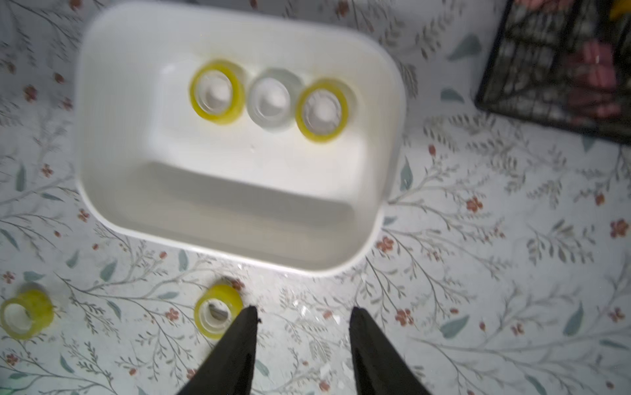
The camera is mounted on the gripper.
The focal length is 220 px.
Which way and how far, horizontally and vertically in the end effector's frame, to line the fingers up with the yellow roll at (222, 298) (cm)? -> 9.3 cm left; 11.2 cm down
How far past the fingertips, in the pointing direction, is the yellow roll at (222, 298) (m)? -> 0.103 m
